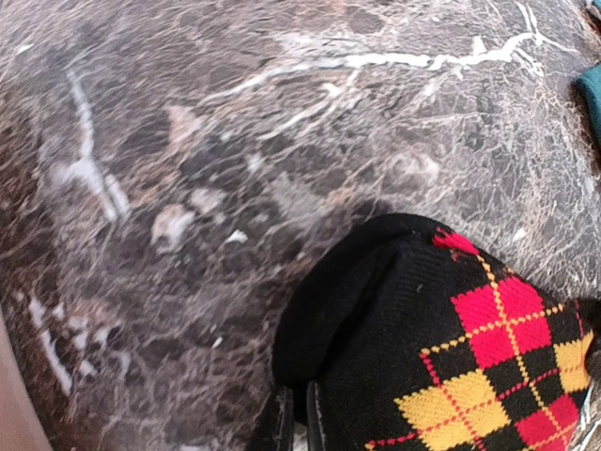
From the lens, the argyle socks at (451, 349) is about 3.8 inches away.
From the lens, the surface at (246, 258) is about 4.1 inches away.
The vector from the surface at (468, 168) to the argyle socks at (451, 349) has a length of 2.7 inches.
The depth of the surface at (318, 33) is 4.4 inches.
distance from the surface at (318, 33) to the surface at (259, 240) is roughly 3.3 inches
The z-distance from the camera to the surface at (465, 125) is 4.5 inches.
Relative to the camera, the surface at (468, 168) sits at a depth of 4.5 inches.
